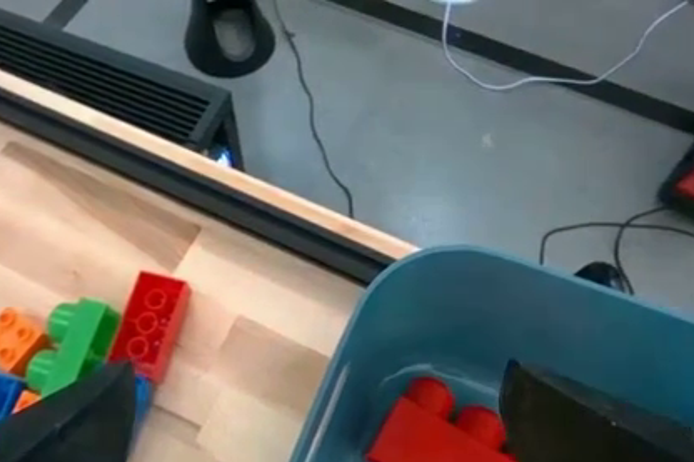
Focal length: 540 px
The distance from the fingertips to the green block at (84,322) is 0.25 m.
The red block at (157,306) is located 0.25 m from the end effector's fingertips.
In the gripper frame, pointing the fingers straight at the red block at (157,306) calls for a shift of 0.09 m left and 0.07 m down.
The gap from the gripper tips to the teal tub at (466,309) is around 0.18 m.
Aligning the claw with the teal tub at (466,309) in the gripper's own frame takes 0.08 m right and 0.05 m down.
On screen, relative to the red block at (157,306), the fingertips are lower.
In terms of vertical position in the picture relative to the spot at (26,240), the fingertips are further down.
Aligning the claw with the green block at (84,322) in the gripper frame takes 0.13 m left and 0.07 m down.
